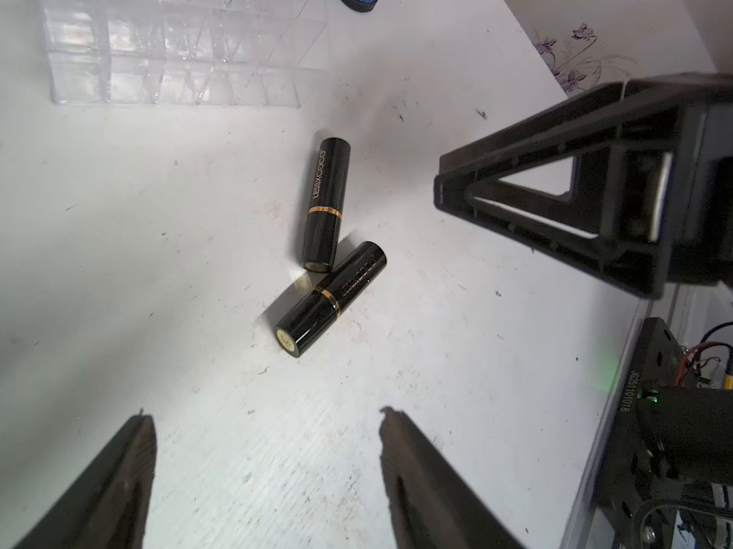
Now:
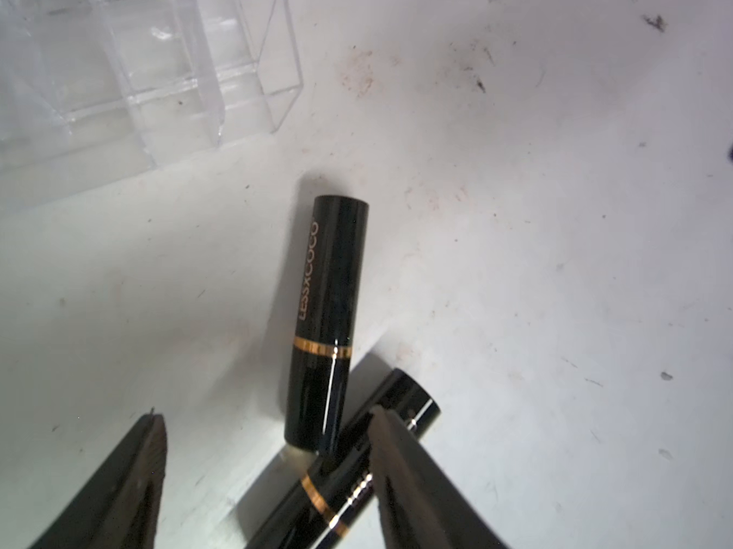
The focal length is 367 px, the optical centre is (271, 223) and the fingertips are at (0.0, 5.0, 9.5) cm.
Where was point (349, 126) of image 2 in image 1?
[337, 116]
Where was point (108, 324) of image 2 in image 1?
[201, 183]
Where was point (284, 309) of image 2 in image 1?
[302, 199]
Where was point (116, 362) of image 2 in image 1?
[204, 205]
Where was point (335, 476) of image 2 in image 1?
[335, 280]
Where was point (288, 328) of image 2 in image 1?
[305, 207]
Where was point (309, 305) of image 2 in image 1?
[321, 189]
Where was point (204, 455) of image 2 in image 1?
[250, 273]
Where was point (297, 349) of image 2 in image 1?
[313, 213]
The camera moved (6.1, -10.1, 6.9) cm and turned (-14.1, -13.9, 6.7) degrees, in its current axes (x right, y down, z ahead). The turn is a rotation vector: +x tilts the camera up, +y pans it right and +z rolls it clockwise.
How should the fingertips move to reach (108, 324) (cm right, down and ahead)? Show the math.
Same point in image 1: (201, 183)
Lens distortion: small
With the camera's turn undone = (201, 183) rotated by (14.1, 13.9, -6.7) degrees = (280, 92)
Parallax in y = 92 - 324 = -232 px
Pixels from centre = 92 - 223 = -131 px
Depth = (focal length · move down - pixels from centre · move ahead) / parallax = (367 · (-10.1) - (-131) · 6.9) / (-232) = (-3706.7 - (-903.9)) / (-232) = -2802.8 / (-232) = 12.1 cm
Right of the camera ≈ -5.4 cm
Down from the camera ≈ 3.1 cm
From the fingertips = (right, down, depth) - fingertips = (-5.4, 3.1, 12.1) - (0.0, 5.0, 9.5) = (-5.4, -1.9, 2.6) cm
Between the fingers? no
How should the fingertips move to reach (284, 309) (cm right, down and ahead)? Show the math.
Same point in image 1: (302, 199)
Lens distortion: small
With the camera's turn undone = (302, 199) rotated by (14.1, 13.9, -6.7) degrees = (391, 91)
Parallax in y = 91 - 309 = -218 px
Pixels from centre = 91 - 223 = -132 px
Depth = (focal length · move down - pixels from centre · move ahead) / parallax = (367 · (-10.1) - (-132) · 6.9) / (-218) = (-3706.7 - (-910.8)) / (-218) = -2795.9 / (-218) = 12.8 cm
Right of the camera ≈ 0.5 cm
Down from the camera ≈ 2.8 cm
From the fingertips = (right, down, depth) - fingertips = (0.5, 2.8, 12.8) - (0.0, 5.0, 9.5) = (0.5, -2.2, 3.3) cm
Between the fingers? no
